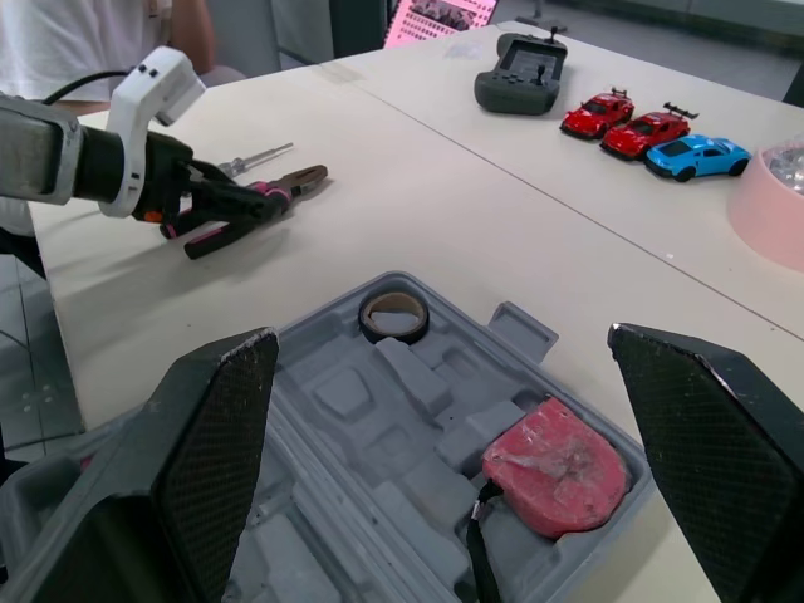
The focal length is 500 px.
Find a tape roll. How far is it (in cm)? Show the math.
Pixel: (392, 300)
Edge pixels: (358, 318), (429, 318)
Size in pixels = 429 − 358 = 71 px
Physical size ≈ 4.5 cm
Depth = focal length × physical size ÷ size in pixels = 500 × 4.5 ÷ 71 = 31.7 cm
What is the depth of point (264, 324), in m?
0.331
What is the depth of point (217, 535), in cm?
7.0
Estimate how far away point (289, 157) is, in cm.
50.8
